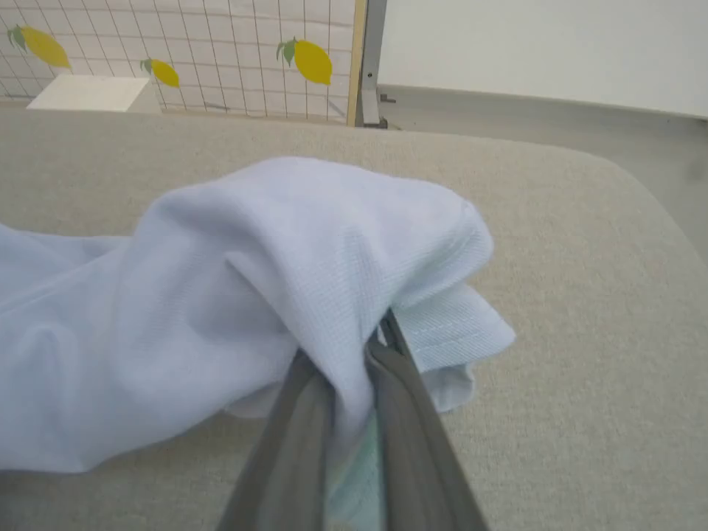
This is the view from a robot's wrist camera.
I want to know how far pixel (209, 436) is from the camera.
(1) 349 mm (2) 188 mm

2

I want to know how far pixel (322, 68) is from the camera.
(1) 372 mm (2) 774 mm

2

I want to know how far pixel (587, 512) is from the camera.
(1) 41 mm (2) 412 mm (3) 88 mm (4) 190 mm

4

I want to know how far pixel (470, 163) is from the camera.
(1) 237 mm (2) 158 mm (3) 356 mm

3

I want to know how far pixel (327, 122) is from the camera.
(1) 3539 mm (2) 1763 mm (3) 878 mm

3

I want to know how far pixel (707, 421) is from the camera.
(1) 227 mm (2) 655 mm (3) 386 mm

1

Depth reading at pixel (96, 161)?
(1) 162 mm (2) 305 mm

2

